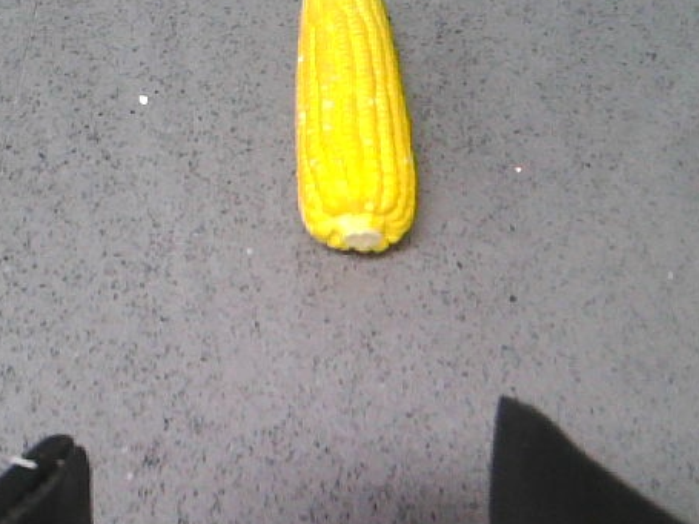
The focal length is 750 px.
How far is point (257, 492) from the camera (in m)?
0.293
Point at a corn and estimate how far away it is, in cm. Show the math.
Position in the image: (355, 175)
Endpoints: (297, 98), (403, 98)
Apparent span = 403 − 297 = 106 px
Actual span ≈ 4.8 cm
Depth = focal length × actual span / apparent span = 750 × 4.8 / 106 = 34.0 cm
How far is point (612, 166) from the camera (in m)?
0.373
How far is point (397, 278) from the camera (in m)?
0.340
